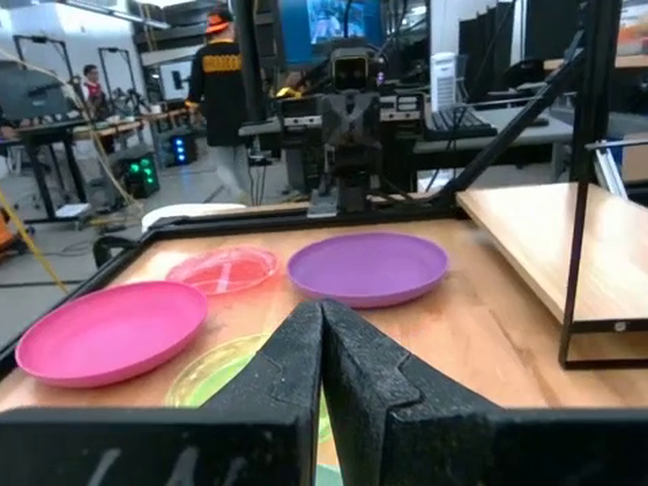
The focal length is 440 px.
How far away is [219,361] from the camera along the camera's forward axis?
411 mm

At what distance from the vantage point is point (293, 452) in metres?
0.04

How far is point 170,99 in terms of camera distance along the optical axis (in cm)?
513.8

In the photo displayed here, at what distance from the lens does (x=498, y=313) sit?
1.483ft

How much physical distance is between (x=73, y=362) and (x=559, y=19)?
3.54 meters

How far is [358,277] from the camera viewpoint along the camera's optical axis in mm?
554

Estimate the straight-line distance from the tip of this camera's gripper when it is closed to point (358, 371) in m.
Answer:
0.04

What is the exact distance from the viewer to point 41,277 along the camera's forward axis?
293.4 centimetres

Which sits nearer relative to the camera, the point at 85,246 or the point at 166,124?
the point at 85,246

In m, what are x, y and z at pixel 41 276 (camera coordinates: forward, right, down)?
(2.962, -2.034, 0.238)

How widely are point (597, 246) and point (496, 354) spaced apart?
18.2cm

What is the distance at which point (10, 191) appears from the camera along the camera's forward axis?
4710mm

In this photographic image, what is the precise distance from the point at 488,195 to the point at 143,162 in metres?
4.78

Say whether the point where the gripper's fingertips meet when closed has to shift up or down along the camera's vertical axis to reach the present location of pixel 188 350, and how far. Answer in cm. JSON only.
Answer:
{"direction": "down", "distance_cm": 8.9}

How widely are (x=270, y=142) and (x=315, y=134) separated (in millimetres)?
543

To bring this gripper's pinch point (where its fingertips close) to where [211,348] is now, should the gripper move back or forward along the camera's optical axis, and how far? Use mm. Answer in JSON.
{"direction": "forward", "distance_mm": 324}

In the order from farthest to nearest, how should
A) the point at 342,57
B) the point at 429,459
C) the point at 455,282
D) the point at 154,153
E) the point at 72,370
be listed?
the point at 154,153, the point at 342,57, the point at 455,282, the point at 72,370, the point at 429,459

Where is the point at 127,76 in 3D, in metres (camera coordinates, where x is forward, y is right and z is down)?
(5.114, -2.386, -2.026)

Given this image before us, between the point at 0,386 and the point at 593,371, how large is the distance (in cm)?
52.5

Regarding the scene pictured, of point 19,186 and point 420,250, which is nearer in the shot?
point 420,250

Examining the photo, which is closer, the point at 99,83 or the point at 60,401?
the point at 60,401

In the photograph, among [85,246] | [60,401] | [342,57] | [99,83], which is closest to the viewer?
[60,401]

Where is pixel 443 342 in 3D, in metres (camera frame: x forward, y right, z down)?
(0.413, 0.109, 0.092)

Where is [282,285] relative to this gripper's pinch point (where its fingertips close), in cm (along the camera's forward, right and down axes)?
(44.7, -5.4, 3.4)

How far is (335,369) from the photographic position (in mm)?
87

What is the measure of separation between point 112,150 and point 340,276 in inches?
199.66

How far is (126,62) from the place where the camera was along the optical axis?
508.1 centimetres
